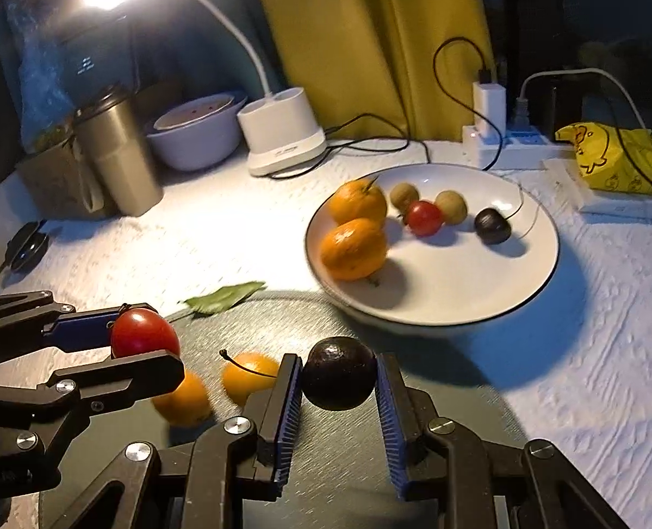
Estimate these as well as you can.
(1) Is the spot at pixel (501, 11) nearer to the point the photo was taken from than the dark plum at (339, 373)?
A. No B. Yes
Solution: A
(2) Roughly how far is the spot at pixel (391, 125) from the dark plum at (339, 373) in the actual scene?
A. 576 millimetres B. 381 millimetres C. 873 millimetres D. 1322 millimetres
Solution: B
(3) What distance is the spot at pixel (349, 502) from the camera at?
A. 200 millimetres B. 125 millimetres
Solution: B
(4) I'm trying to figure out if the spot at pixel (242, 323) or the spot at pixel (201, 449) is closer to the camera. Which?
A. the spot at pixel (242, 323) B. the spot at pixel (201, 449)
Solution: B
